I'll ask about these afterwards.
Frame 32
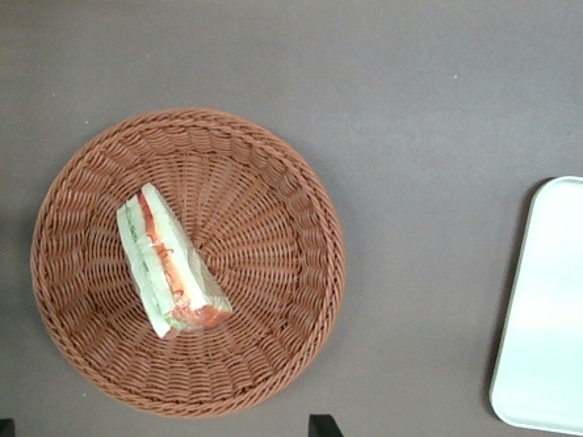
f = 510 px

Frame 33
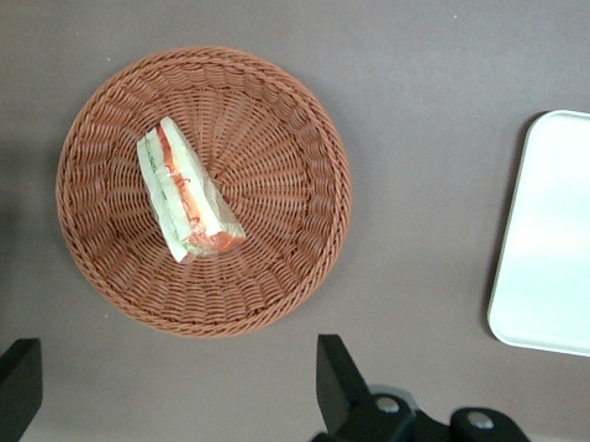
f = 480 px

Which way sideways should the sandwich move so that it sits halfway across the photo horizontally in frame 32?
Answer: right
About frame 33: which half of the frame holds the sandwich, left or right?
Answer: left
